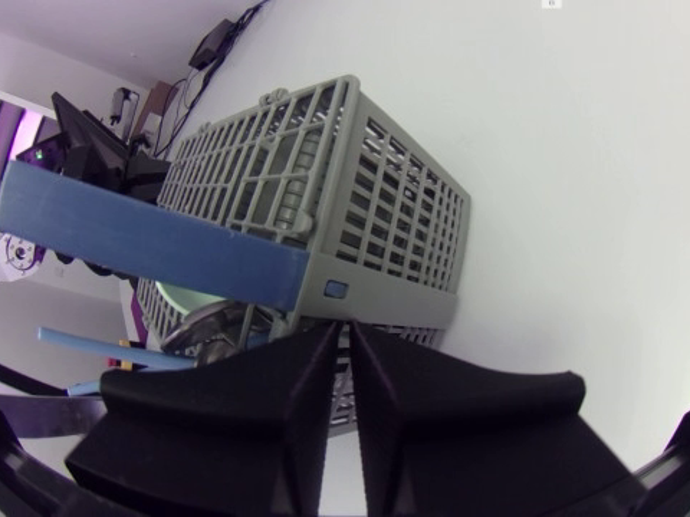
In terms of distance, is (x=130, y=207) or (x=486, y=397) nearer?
(x=486, y=397)

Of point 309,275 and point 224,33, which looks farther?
point 224,33

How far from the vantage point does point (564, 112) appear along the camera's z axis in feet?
0.50

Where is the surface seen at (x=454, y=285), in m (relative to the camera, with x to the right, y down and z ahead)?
(0.062, 0.016, 0.178)

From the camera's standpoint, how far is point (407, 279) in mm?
140

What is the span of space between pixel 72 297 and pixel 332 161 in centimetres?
280.8

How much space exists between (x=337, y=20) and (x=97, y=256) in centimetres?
44.4

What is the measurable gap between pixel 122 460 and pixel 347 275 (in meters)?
0.09

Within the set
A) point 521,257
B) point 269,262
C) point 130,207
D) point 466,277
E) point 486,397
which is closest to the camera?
point 486,397

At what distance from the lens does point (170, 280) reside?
0.08 meters

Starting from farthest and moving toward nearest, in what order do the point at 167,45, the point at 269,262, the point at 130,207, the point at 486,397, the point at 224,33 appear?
1. the point at 167,45
2. the point at 224,33
3. the point at 269,262
4. the point at 130,207
5. the point at 486,397

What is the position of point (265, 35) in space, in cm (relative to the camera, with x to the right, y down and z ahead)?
(-17.0, -46.6, 55.5)

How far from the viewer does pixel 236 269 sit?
8.5 centimetres

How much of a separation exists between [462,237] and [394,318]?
3.00 inches

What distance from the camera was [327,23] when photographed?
37.8 centimetres

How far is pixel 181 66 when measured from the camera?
1303 millimetres

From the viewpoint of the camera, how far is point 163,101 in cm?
174.7

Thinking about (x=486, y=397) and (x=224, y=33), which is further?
(x=224, y=33)

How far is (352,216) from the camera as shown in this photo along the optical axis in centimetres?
11.0

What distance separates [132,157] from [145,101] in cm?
213.1

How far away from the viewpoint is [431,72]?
9.08 inches

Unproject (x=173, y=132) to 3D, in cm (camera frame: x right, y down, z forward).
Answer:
(-54.7, -39.2, 87.8)

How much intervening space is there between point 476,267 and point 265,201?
125 mm
